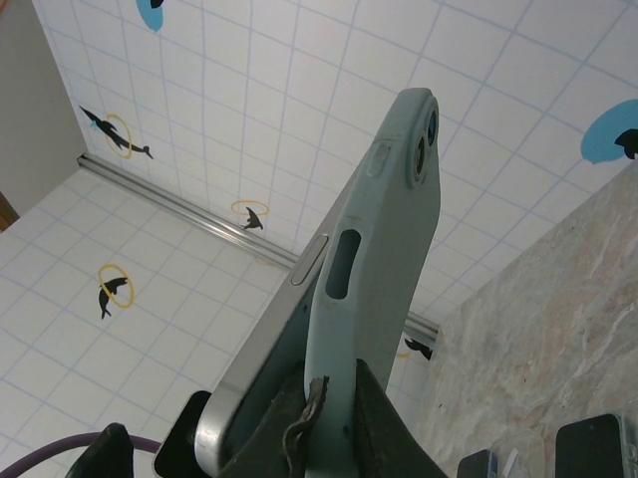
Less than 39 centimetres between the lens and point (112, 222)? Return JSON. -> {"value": false}
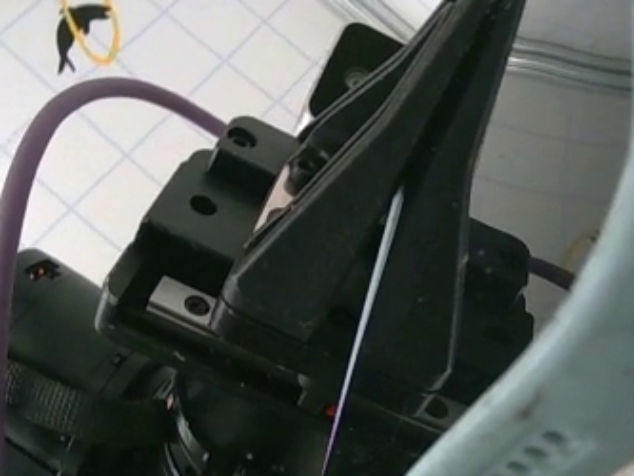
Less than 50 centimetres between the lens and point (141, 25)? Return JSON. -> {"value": false}
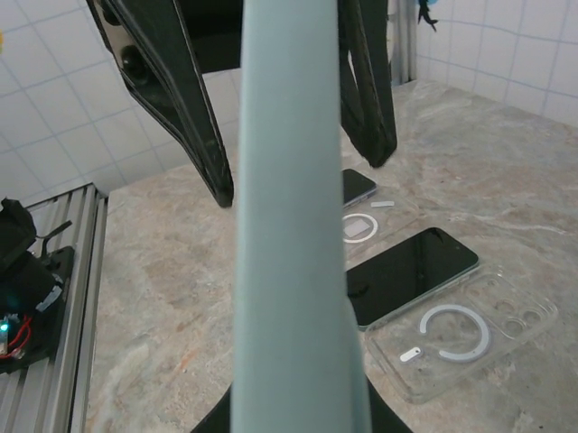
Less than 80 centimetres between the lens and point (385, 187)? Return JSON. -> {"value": true}
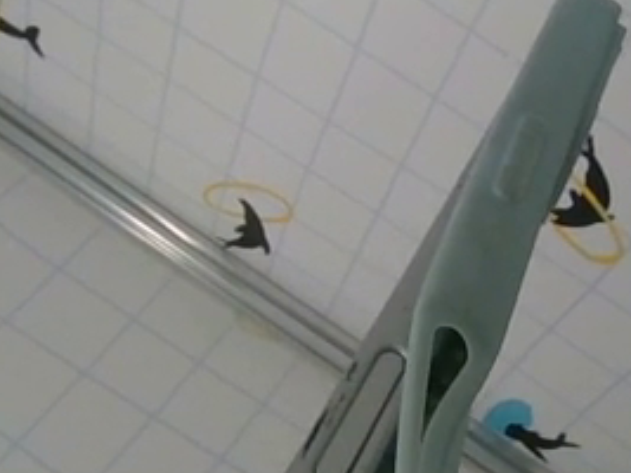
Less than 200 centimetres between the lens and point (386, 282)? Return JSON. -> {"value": true}
